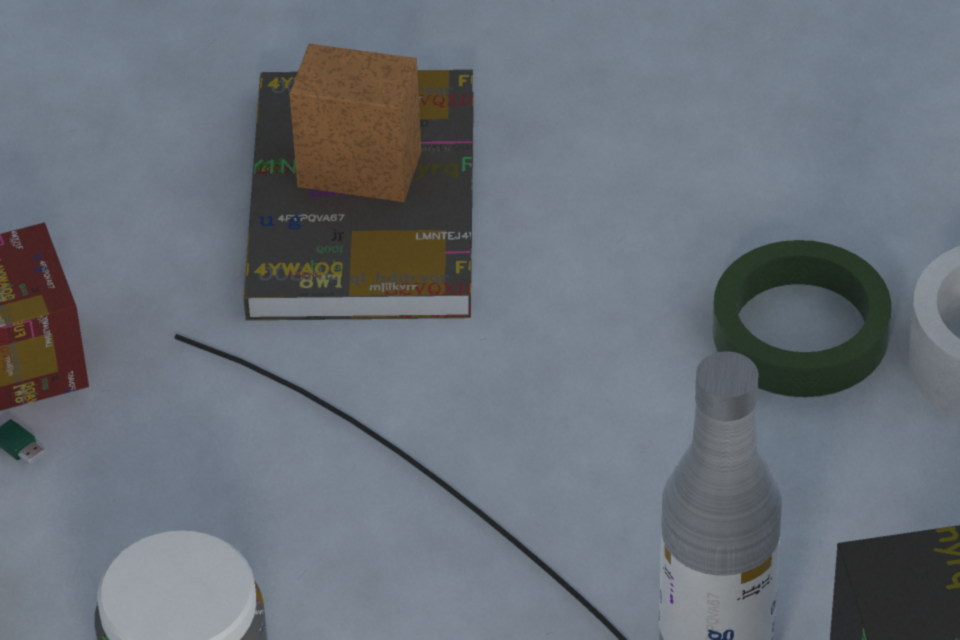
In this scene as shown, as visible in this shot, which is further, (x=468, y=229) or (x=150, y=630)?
(x=468, y=229)

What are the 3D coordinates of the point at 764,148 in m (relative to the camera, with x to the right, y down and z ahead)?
(0.172, -0.104, 2.132)

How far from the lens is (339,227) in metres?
2.066

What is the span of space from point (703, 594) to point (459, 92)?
480 millimetres

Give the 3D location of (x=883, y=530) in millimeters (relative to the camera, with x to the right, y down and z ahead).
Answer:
(220, 115, 1924)

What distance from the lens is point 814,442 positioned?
196.9cm

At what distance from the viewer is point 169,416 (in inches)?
78.49

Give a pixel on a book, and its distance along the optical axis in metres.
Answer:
[362,235], 2.061 metres

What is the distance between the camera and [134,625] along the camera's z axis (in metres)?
1.734

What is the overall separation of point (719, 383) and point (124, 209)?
0.541 metres

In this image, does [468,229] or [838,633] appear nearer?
[838,633]

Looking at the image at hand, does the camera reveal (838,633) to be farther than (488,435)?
No

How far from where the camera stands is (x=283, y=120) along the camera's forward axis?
2.130 m

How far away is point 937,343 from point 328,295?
0.350 meters

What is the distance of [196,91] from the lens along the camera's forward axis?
217.8cm

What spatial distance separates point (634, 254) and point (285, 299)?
8.22 inches

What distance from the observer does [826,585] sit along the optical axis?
1.899 metres

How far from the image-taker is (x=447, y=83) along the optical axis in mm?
2149
